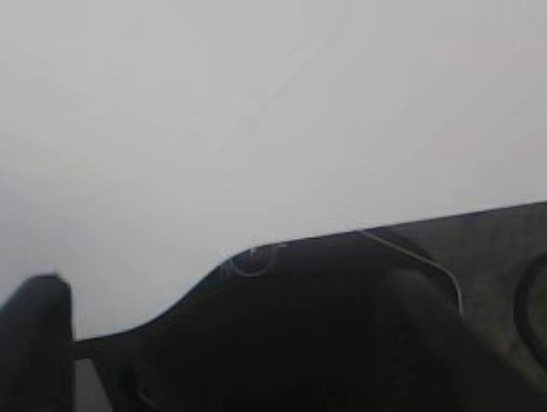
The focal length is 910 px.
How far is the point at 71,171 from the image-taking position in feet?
1.120

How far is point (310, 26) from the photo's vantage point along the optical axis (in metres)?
0.365

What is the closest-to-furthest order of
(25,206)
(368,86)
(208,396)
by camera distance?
(25,206) < (368,86) < (208,396)

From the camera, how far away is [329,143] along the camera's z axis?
37.4cm

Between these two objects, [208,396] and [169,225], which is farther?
[208,396]

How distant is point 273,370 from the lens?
2.727 ft

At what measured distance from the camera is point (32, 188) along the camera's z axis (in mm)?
337

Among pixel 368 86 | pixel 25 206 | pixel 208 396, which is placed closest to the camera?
pixel 25 206

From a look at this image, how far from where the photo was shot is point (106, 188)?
1.137ft

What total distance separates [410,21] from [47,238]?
6.77 inches

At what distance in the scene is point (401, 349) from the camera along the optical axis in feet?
0.359

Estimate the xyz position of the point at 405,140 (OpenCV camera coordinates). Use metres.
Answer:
(0.055, -0.028, 0.385)

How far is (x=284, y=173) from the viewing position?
370 millimetres

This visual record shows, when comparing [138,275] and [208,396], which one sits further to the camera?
[208,396]

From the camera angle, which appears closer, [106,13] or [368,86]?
[106,13]

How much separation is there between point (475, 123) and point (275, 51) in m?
0.095

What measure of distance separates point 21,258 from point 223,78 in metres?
0.103

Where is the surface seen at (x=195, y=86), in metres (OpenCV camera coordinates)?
(-0.030, -0.047, 0.353)

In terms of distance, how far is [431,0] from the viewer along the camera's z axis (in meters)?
0.381

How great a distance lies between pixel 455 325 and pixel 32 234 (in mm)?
257

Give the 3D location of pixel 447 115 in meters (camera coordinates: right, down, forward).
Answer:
(0.074, -0.038, 0.390)

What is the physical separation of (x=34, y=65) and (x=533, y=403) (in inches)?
10.80
